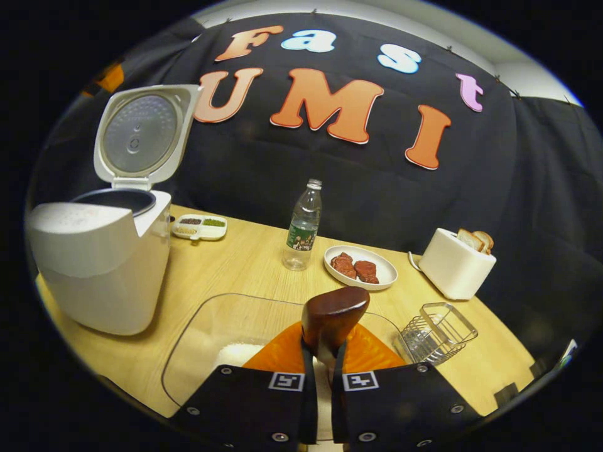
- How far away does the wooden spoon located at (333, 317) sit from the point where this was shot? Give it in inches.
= 3.1
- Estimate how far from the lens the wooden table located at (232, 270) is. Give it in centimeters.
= 42.0
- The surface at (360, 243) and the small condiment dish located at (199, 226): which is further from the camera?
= surface at (360, 243)
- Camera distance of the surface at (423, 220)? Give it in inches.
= 29.0
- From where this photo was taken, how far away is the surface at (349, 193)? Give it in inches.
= 28.6
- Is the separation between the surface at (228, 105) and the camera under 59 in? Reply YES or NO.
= YES
